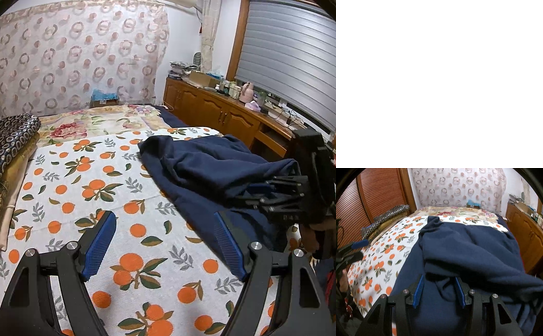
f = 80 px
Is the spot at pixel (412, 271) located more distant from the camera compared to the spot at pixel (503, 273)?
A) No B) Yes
B
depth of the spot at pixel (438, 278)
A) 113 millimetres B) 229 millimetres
A
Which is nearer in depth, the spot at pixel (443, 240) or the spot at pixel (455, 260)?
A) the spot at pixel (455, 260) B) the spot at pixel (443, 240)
A
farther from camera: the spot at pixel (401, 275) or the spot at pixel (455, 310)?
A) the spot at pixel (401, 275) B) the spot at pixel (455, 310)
A
